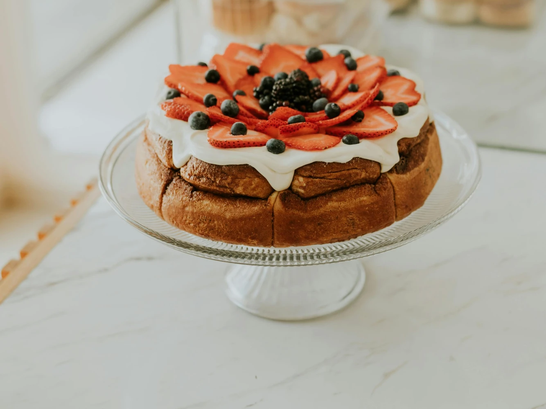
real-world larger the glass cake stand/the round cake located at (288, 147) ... The glass cake stand
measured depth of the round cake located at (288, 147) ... 98.1 centimeters
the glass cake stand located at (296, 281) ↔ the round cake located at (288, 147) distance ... 13.6 centimeters
